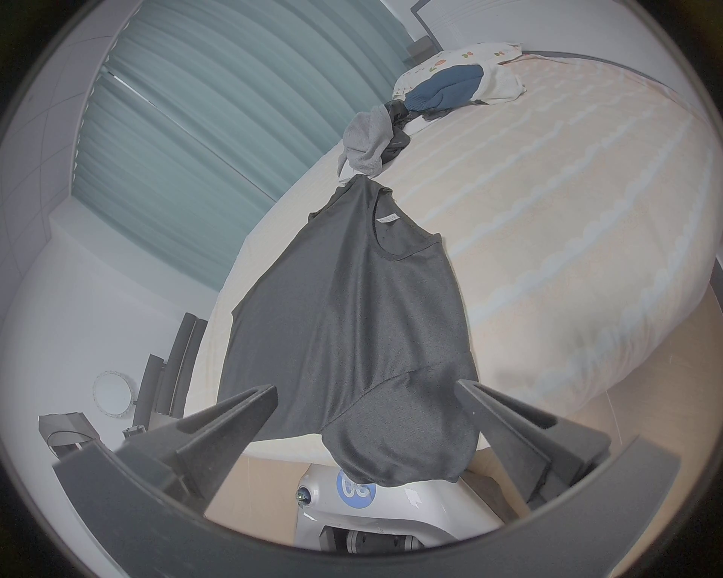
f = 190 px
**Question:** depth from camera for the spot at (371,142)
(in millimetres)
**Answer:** 373 millimetres.

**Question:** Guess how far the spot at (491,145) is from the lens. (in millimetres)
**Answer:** 230 millimetres.

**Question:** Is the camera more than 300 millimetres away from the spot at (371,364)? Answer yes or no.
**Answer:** No.

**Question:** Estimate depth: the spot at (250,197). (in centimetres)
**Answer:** 150.5 centimetres.

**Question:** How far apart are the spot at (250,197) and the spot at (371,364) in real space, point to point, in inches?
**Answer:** 73.7 inches.

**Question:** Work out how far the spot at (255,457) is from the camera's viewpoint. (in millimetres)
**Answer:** 273 millimetres.

